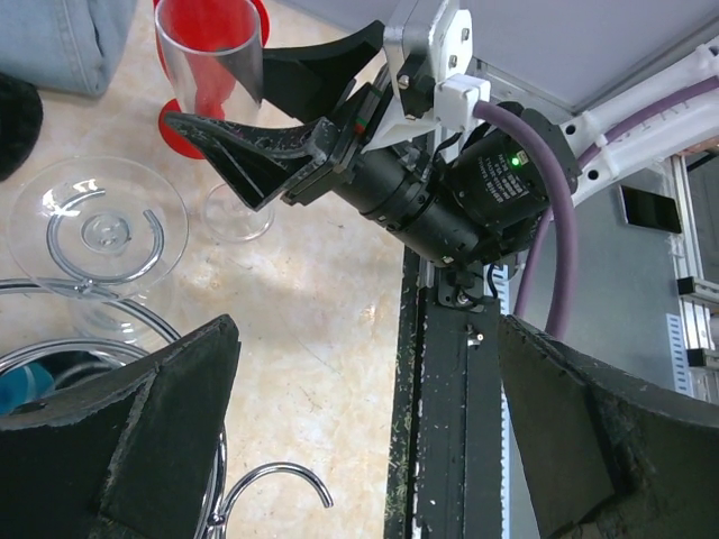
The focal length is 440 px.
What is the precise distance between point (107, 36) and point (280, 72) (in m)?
0.258

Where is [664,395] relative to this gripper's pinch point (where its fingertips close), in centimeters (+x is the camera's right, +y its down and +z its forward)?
(5.5, 0.4, -6.8)

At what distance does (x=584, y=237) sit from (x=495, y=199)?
504 mm

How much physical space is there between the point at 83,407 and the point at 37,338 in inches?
14.45

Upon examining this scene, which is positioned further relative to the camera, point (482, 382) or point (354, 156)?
point (482, 382)

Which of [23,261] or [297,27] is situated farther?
[297,27]

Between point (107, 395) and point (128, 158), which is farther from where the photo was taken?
point (128, 158)

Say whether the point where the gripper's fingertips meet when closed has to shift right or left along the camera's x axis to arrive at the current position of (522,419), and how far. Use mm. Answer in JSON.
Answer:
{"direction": "right", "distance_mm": 43}

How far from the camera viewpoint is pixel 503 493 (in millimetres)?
510

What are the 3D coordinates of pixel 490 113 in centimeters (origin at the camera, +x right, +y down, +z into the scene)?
(4.9, -6.1, 17.1)

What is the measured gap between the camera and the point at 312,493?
42.4 centimetres

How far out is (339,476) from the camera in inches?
17.28

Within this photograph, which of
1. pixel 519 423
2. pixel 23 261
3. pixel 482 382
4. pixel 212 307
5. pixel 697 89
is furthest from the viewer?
pixel 482 382

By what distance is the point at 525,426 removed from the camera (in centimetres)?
12.1

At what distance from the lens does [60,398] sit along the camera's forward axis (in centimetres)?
8.1

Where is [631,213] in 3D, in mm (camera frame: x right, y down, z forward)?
(457, -97, 746)

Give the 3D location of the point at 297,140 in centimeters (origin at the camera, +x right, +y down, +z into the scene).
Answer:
(-3.5, -6.7, 22.6)

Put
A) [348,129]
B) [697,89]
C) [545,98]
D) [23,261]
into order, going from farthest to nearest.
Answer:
[545,98], [697,89], [348,129], [23,261]

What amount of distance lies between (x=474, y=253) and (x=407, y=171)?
0.095 meters

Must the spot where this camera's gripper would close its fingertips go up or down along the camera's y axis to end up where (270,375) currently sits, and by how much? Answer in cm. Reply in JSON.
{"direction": "down", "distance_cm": 8.5}

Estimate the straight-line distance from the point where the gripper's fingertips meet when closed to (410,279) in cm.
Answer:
39.6

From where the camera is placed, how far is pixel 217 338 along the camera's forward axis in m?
0.128

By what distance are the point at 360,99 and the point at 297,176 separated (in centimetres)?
5.4

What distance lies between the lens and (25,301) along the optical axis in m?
0.365

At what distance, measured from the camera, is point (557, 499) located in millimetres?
101

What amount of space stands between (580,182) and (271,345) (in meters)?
0.313

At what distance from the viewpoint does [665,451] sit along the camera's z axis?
0.210 feet
